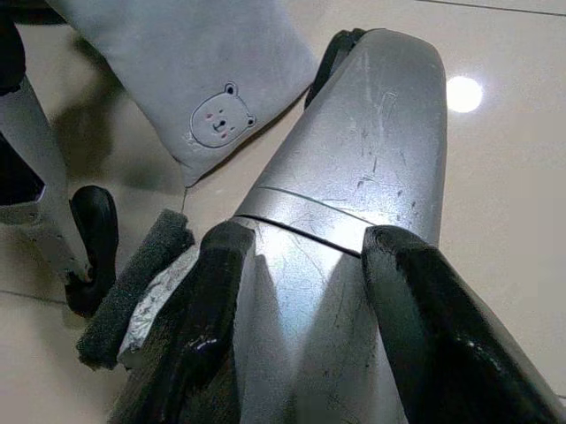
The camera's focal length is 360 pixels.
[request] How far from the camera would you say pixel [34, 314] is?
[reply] 50.7 centimeters.
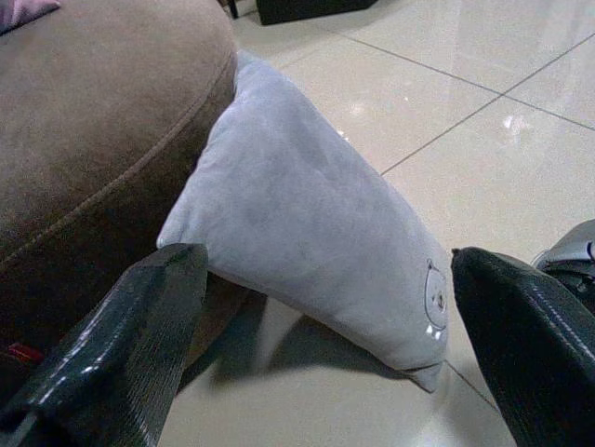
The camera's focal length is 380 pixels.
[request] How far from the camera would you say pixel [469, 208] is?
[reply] 66.8 centimeters.
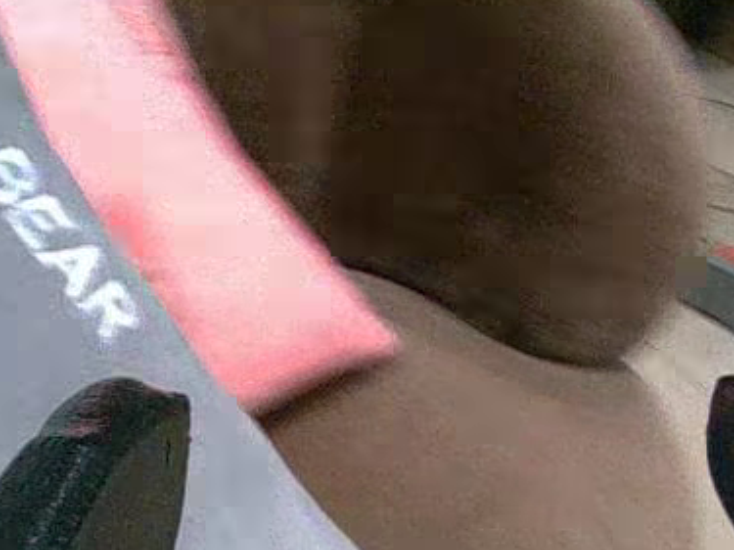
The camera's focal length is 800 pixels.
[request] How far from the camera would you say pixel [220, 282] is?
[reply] 46.1 centimeters.
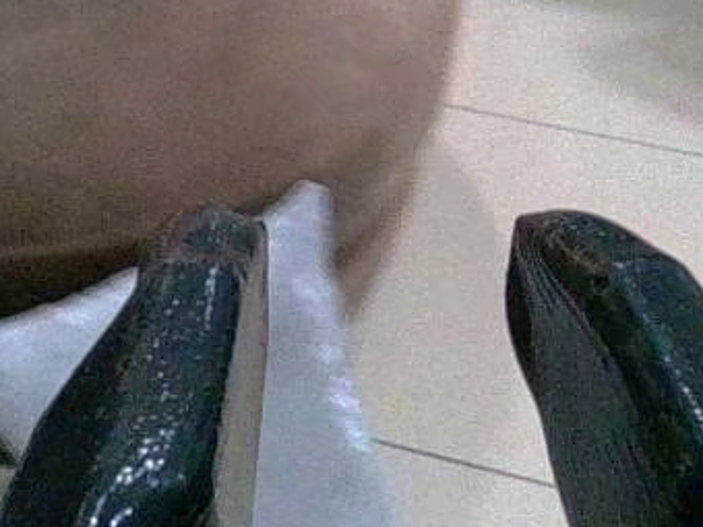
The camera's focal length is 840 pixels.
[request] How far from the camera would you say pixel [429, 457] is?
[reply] 85.0 centimeters.
